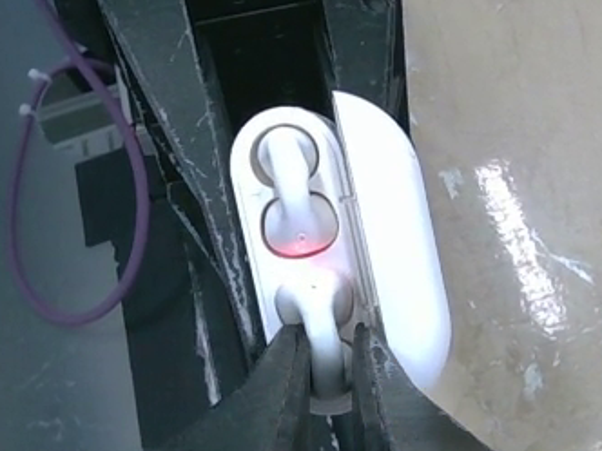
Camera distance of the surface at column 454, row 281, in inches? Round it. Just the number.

16

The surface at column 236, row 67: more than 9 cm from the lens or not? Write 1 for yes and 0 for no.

1

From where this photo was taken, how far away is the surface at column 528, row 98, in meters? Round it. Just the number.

0.45

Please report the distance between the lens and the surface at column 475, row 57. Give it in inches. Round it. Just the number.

19

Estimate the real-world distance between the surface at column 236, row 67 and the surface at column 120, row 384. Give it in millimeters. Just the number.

285

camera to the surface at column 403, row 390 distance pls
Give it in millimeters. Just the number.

102

